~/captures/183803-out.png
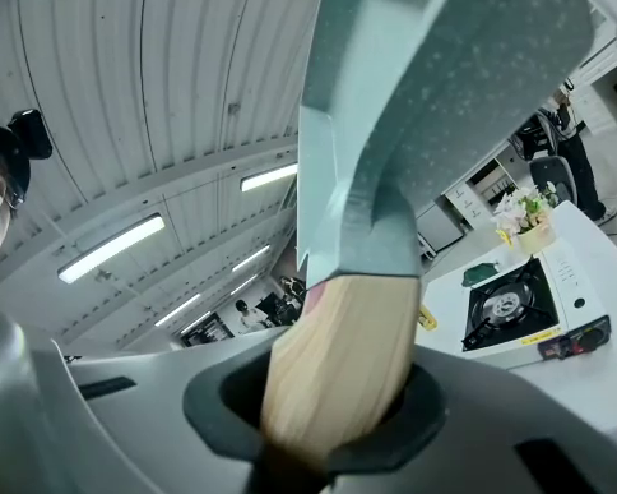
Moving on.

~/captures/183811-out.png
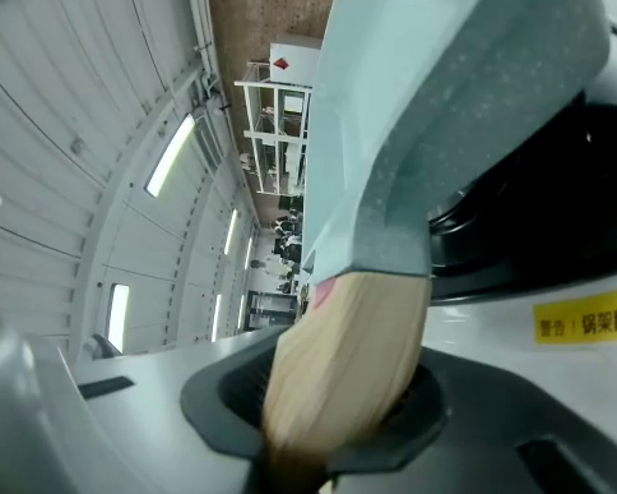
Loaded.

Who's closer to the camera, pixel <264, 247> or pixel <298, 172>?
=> Pixel <298, 172>
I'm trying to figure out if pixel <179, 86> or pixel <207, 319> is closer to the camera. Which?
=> Pixel <179, 86>
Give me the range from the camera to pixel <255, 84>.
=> 2.08m
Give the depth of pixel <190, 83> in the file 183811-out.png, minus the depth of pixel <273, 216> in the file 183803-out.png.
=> -2.35m
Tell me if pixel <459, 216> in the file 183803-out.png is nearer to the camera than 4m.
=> Yep
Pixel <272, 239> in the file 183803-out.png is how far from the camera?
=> 5.01m
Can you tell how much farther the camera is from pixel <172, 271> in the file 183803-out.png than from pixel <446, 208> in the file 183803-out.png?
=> 0.54m
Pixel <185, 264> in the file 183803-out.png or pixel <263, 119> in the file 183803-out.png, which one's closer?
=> Pixel <263, 119> in the file 183803-out.png
